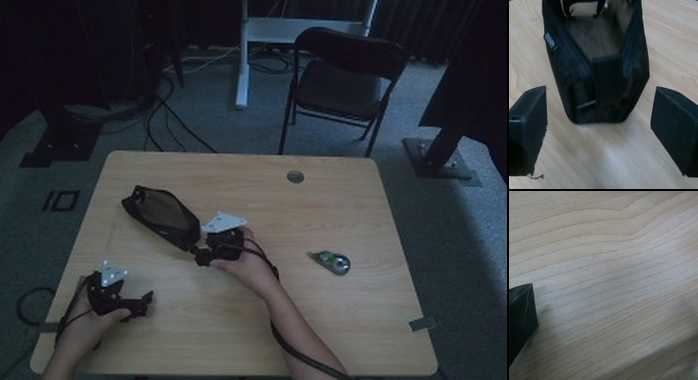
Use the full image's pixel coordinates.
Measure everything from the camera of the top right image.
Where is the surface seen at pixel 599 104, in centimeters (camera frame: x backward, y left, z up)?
(-14.0, 0.4, -0.7)

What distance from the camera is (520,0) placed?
32.8 cm

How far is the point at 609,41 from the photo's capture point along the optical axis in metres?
0.26

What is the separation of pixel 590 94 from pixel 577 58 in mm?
28

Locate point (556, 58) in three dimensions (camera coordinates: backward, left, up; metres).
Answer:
(-0.146, 0.037, 0.028)

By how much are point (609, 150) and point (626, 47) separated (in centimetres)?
8.8

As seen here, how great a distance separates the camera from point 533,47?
24.7 cm

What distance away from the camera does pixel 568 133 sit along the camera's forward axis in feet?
0.57

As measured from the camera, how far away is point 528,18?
291 millimetres

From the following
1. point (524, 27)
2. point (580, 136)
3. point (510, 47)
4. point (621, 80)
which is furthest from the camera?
point (524, 27)

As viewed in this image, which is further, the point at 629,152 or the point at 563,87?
the point at 629,152

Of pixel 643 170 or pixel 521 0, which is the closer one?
pixel 643 170

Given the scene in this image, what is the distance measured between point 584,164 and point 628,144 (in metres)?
0.04

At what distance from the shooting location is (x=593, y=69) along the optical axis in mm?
122

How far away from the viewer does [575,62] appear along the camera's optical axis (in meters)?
0.14

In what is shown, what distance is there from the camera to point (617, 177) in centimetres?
15.6

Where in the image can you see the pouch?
(597,61)

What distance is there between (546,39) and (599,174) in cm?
12.1
